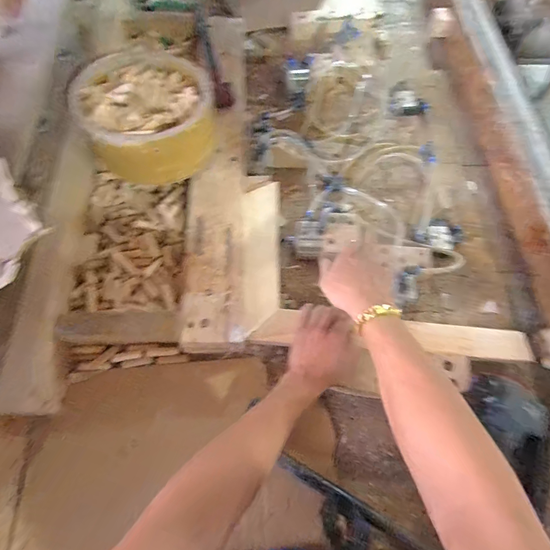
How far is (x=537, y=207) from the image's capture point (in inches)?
24.85

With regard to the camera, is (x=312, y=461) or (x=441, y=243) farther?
(x=441, y=243)

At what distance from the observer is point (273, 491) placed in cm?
49.0

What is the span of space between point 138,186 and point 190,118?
171 millimetres

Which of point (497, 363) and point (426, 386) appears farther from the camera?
point (497, 363)

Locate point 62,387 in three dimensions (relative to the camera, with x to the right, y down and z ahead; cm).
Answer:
(-31.8, 16.8, 51.0)

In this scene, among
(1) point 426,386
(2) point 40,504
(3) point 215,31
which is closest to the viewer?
(1) point 426,386

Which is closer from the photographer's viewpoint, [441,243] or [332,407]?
[332,407]

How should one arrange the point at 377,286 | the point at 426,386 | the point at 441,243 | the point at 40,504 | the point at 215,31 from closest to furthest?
the point at 426,386
the point at 377,286
the point at 40,504
the point at 441,243
the point at 215,31

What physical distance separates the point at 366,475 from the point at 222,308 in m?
0.329

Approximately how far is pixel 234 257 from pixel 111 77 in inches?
14.75

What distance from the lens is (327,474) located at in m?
0.505

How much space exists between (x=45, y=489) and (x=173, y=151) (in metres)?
0.538

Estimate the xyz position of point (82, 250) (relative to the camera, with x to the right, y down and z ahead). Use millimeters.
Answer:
(-325, -41, 576)

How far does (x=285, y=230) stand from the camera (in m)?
0.663

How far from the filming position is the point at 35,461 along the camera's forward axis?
18.93 inches

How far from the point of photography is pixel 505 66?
731 millimetres

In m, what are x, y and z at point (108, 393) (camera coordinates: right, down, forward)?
(-0.261, 0.186, 0.535)

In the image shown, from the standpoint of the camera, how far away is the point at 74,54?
0.674 metres

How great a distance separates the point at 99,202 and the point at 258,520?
57.2 centimetres

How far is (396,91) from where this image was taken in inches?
31.23

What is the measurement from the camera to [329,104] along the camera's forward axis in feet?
2.583

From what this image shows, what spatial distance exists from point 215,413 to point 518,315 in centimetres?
57.8
